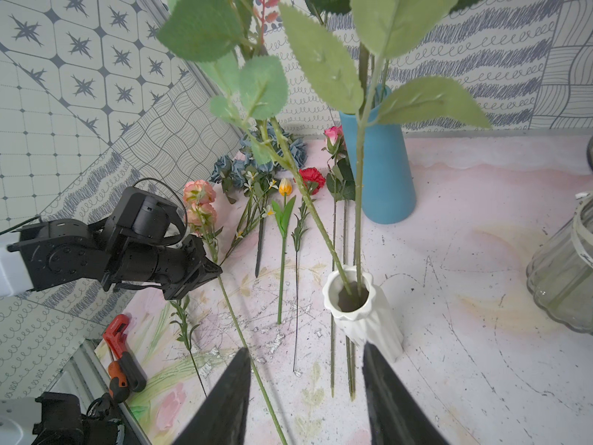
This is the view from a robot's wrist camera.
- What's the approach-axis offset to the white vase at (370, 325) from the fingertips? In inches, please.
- Roughly 4.2 in.
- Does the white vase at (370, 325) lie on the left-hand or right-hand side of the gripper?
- Right.
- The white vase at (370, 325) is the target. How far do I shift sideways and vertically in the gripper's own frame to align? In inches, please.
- 2.4 in right and 4.1 in down.
